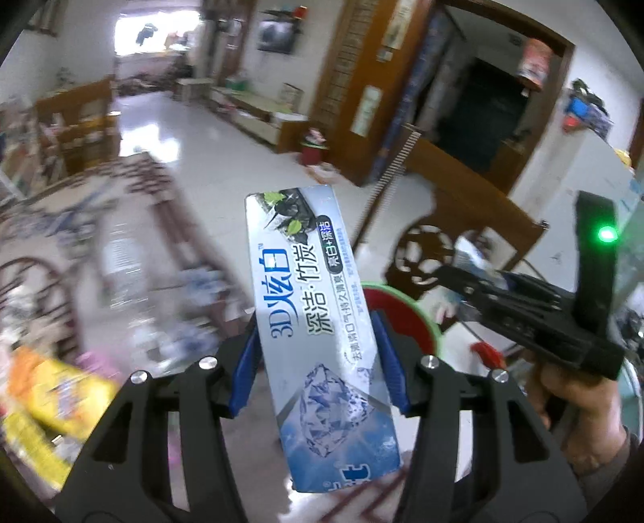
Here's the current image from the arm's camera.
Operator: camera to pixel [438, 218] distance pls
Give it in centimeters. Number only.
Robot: 53.1
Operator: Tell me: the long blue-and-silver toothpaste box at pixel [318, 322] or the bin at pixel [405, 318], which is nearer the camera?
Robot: long blue-and-silver toothpaste box
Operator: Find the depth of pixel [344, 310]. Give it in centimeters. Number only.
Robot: 9.5
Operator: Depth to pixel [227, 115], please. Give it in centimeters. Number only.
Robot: 277.4
